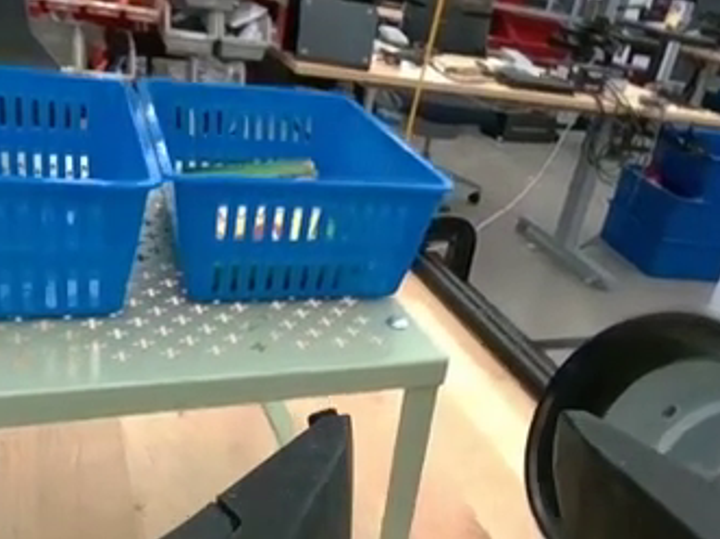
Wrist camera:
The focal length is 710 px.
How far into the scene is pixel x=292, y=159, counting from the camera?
roughly 0.400 meters
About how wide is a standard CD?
A standard CD is 12 centimetres across.
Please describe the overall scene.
Two slotted plastic baskets sit on a pale green metal stand with a pattern of small cutouts, above a light wooden surface. Dark gripper fingers reach in from the bottom edge, and a round black object is at the lower right. Behind them is a cluttered workspace with desks, equipment and storage bins.
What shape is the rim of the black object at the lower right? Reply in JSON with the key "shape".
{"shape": "round"}
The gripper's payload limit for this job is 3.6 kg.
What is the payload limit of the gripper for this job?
The gripper's payload limit is 3.6 kg.
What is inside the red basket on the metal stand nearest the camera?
The baskets there are blue, not red.
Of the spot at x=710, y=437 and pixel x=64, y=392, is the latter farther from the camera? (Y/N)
N
